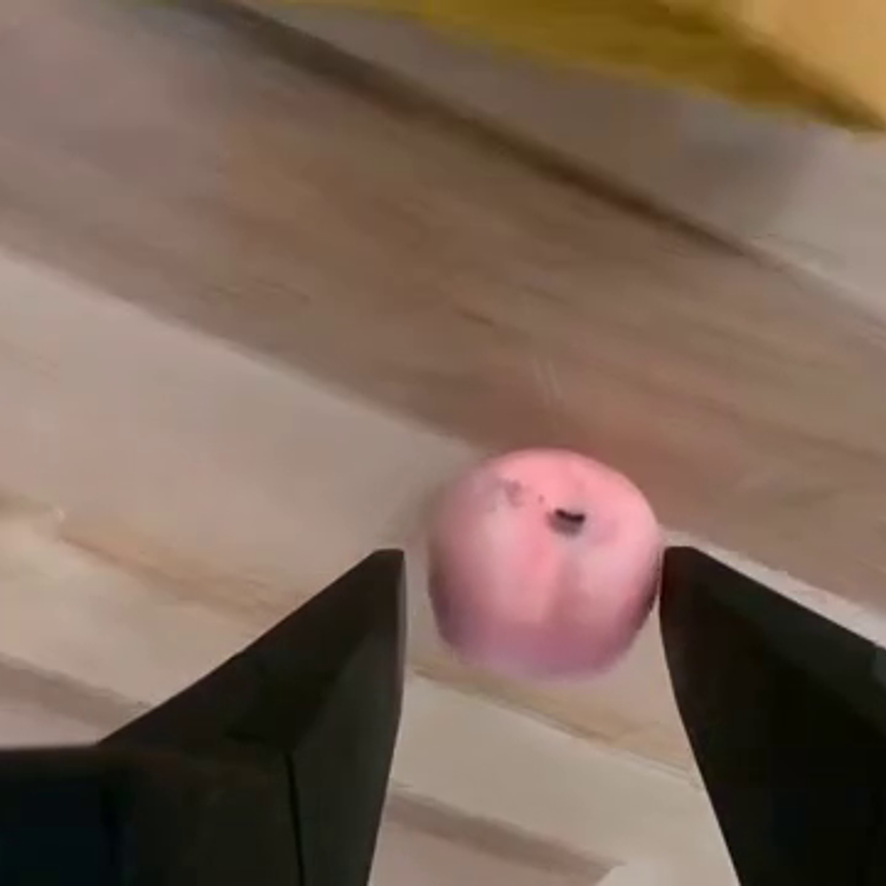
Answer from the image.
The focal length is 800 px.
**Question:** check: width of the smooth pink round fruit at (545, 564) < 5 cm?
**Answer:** yes

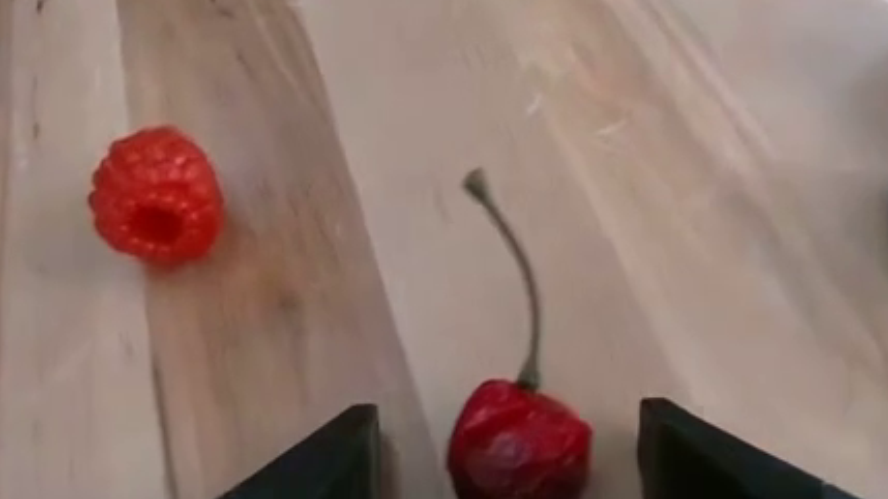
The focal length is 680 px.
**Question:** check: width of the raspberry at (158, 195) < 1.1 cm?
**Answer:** no

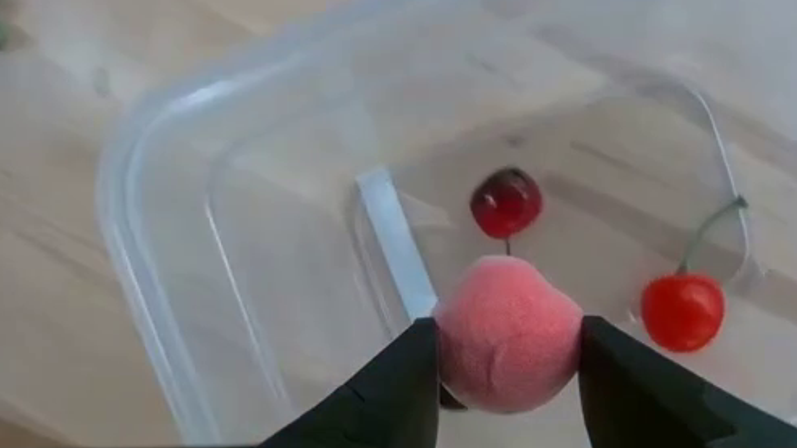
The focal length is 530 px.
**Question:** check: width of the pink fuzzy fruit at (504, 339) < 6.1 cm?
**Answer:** yes

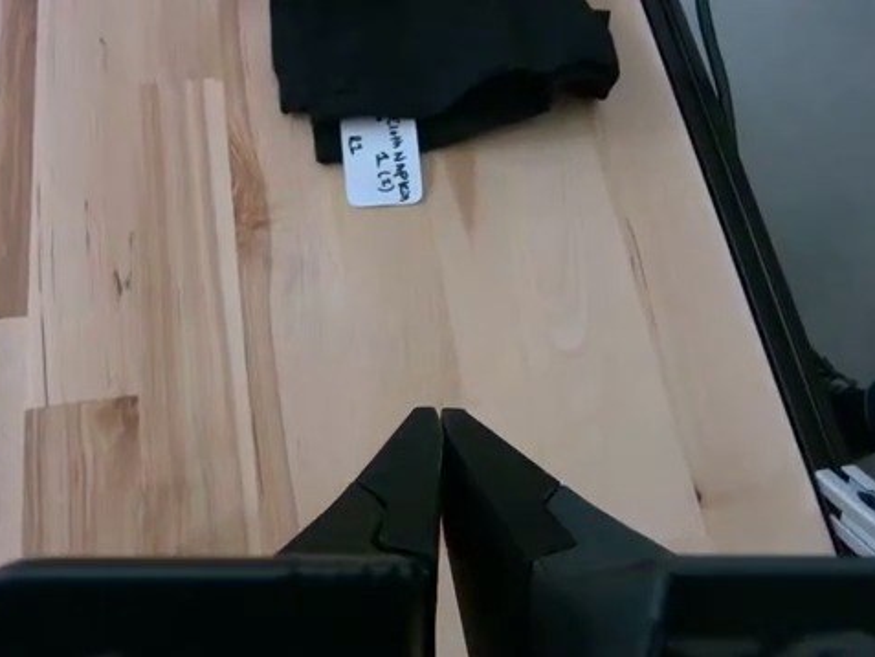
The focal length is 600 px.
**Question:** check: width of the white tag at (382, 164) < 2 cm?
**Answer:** no

